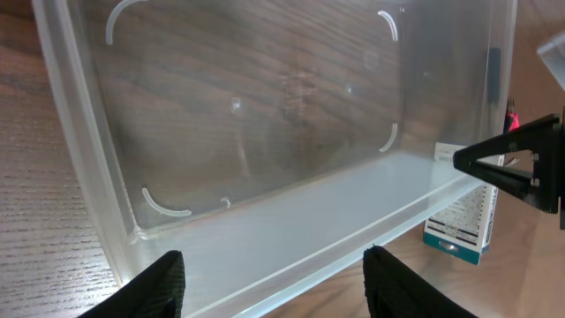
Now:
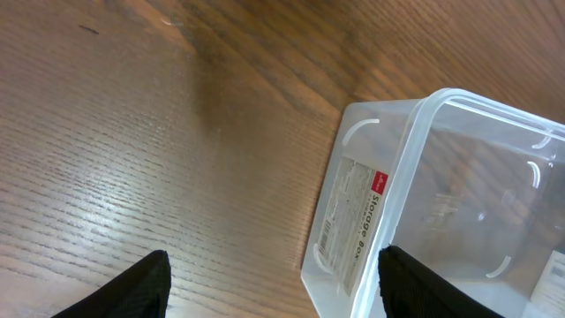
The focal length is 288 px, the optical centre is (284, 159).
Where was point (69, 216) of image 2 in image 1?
out of view
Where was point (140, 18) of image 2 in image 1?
out of view
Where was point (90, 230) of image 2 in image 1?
out of view
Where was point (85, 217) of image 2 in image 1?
out of view
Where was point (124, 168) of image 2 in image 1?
out of view
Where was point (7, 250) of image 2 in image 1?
out of view
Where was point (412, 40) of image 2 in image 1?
out of view
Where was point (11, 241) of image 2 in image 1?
out of view
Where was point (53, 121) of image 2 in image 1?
out of view
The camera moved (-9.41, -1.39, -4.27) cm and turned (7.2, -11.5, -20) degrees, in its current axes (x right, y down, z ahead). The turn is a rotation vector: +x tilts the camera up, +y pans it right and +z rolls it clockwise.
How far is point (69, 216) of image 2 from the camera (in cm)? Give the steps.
In image 1: out of view, so can't triangulate
Depth by eye ≈ 18.9 cm
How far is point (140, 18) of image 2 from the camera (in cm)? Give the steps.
In image 1: out of view, so can't triangulate
Depth by eye ≈ 17.8 cm
